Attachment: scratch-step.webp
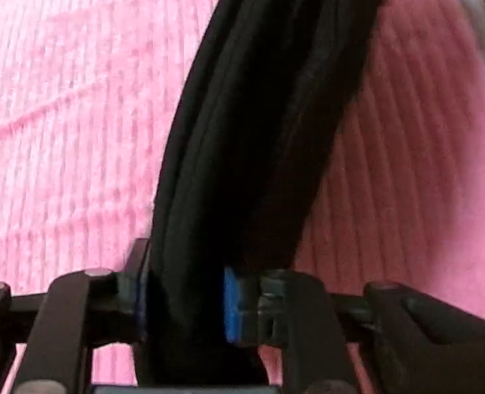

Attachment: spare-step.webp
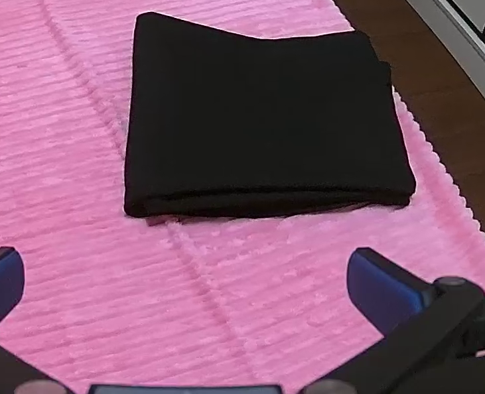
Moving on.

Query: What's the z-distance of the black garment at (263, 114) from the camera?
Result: 0.575 m from the camera.
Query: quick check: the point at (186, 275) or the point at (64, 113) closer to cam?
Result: The point at (186, 275) sits closer.
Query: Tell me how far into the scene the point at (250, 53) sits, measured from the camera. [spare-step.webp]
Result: The point at (250, 53) sits about 0.626 m away.
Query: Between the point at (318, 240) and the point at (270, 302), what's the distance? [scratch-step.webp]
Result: 0.258 m
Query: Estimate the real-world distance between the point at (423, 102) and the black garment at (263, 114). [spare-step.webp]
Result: Roughly 0.947 m in a straight line.
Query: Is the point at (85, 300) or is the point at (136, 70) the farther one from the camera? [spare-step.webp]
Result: The more distant is the point at (136, 70).
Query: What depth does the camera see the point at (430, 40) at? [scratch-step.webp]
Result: About 0.377 m from the camera.
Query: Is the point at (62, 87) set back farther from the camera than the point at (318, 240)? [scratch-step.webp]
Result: yes
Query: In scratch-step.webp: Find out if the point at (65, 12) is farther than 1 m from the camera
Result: no
